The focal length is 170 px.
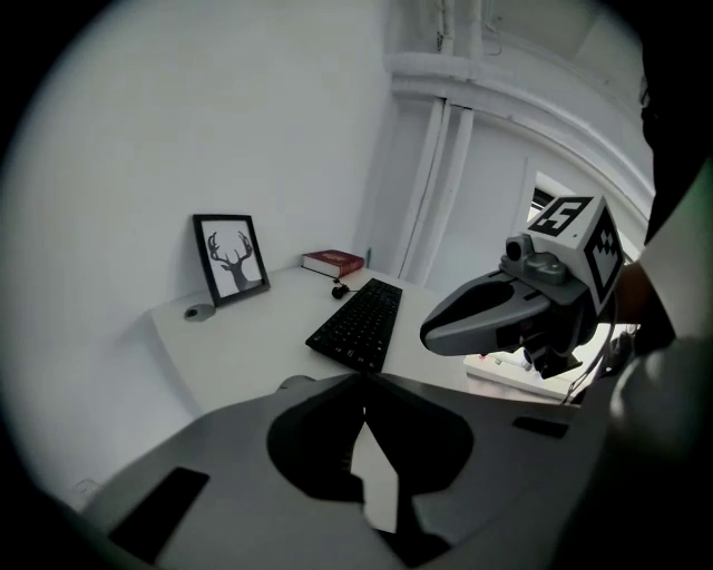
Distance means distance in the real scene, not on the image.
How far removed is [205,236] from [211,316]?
0.558ft

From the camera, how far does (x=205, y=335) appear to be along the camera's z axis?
0.221 meters

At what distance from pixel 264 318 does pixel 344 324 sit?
0.533 ft

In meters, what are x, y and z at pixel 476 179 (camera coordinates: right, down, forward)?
(0.817, -0.740, 0.907)

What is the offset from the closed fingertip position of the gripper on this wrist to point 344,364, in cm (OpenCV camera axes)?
(-2.8, 6.5, 13.0)

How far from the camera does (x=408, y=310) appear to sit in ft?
1.615

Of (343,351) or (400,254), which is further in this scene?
(400,254)

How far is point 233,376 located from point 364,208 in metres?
1.097

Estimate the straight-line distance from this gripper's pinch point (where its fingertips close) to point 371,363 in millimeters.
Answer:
148

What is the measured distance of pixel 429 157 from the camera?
87.3 cm

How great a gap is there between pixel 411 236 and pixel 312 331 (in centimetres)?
96.0

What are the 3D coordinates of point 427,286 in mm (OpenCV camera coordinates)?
(537, 3, 1253)

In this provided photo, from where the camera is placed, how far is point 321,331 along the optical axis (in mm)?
280

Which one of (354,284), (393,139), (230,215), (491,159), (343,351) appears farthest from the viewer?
(393,139)

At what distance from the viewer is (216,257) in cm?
29.9

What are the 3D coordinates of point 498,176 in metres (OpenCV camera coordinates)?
(0.975, -0.766, 0.839)

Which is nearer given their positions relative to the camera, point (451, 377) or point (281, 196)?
point (451, 377)

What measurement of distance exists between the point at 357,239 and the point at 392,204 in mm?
429

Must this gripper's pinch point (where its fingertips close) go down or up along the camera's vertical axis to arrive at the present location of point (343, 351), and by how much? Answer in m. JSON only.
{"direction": "down", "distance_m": 0.048}

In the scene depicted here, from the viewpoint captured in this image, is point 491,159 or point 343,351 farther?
point 491,159

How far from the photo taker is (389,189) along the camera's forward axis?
1.183m

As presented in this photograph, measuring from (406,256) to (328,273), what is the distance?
0.672 metres

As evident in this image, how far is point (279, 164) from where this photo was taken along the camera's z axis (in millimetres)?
402

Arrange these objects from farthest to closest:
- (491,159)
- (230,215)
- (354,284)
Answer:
(491,159) > (354,284) > (230,215)

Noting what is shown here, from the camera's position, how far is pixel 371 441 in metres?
0.154

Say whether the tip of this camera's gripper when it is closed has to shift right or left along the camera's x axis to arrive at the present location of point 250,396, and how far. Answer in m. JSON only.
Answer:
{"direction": "left", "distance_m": 0.141}

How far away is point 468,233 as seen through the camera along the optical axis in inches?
40.58
